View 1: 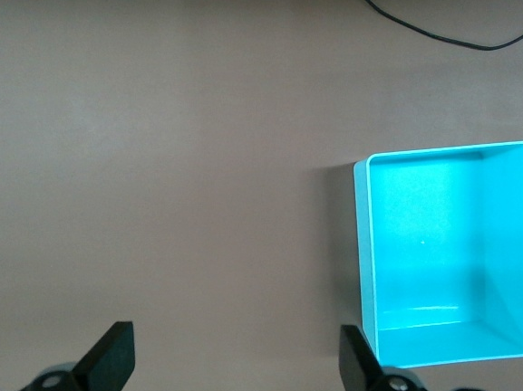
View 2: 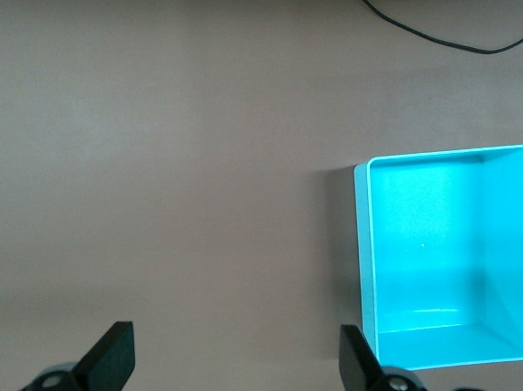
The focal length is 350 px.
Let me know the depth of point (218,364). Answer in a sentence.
In camera coordinates, point (218,364) has a depth of 60.7 centimeters.
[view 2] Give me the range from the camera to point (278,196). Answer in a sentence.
The camera is separated from point (278,196) by 58.6 centimeters.
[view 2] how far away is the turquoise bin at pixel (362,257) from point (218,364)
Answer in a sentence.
The real-world distance between point (218,364) and the turquoise bin at pixel (362,257) is approximately 31.2 centimeters.
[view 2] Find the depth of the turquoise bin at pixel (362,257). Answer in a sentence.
Relative to the camera, the turquoise bin at pixel (362,257) sits at a depth of 56.1 centimeters.
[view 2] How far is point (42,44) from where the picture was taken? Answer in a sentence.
Point (42,44) lies at roughly 56.1 centimeters from the camera.
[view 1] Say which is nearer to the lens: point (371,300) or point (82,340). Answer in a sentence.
Comparing point (371,300) with point (82,340), the nearer to the camera is point (371,300).
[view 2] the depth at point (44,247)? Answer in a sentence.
The camera sees point (44,247) at a depth of 58.6 centimeters.
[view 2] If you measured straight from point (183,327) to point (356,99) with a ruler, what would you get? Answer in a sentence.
The 3D distance between point (183,327) and point (356,99) comes to 48.3 centimeters.
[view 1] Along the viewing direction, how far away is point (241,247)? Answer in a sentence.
By my estimate, point (241,247) is 59.2 centimeters from the camera.
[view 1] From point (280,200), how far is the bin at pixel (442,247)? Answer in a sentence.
The Euclidean distance from point (280,200) to the bin at pixel (442,247) measures 29.3 centimeters.
